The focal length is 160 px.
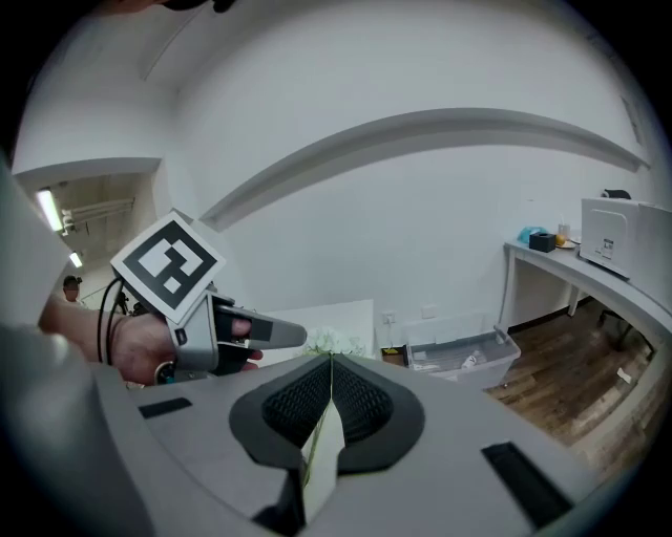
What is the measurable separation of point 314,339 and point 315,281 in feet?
2.705

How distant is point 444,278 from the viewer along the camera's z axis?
0.848 metres

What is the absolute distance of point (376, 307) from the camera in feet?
3.413

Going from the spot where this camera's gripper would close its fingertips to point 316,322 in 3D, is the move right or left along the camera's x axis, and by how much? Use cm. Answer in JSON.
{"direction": "left", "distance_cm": 5.2}

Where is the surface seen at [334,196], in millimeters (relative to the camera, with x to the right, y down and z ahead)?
(1, -458, 850)

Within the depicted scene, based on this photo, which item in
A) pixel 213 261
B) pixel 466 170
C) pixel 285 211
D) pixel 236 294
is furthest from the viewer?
pixel 236 294

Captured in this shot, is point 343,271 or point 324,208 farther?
point 343,271

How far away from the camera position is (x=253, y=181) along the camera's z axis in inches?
33.25

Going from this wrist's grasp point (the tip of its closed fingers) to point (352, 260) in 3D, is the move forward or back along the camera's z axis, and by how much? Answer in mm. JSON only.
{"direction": "forward", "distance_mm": 857}

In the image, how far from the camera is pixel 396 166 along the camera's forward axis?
706 millimetres

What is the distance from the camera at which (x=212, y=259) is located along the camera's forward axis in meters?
0.110

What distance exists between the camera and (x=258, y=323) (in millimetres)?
133

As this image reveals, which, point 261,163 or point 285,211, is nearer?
point 261,163

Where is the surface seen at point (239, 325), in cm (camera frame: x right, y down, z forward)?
(-8.2, 4.2, 12.4)

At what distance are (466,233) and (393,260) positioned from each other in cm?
45.6

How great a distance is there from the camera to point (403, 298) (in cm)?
96.6

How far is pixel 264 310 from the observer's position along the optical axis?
4.389 ft

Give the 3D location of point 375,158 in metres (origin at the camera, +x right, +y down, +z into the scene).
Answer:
(0.218, -0.628, 0.719)

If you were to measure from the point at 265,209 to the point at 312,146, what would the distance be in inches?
20.48

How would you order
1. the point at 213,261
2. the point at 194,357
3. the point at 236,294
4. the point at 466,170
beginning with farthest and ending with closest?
the point at 236,294 > the point at 466,170 > the point at 213,261 > the point at 194,357

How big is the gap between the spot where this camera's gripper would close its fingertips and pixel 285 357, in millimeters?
355

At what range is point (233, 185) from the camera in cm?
82.9

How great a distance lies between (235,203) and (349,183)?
855mm

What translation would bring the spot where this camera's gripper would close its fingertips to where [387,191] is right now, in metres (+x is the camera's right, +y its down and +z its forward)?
(0.294, -0.511, 0.661)

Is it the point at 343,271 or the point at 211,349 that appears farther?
the point at 343,271

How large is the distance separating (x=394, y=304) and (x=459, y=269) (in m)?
0.461

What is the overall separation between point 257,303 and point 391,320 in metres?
1.109
